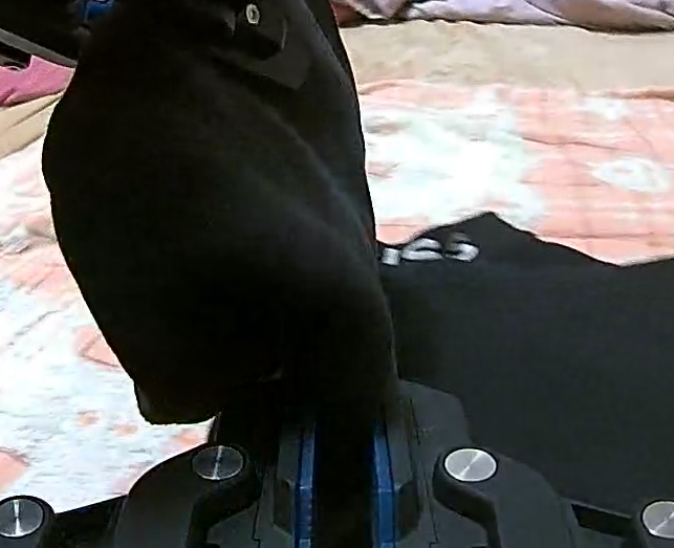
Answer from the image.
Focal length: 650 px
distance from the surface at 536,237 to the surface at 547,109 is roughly 269 mm
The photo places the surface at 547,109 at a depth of 561 mm.
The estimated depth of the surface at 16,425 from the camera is 275 mm.
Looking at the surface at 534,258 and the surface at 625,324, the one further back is the surface at 534,258.
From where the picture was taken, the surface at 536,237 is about 343 mm away.
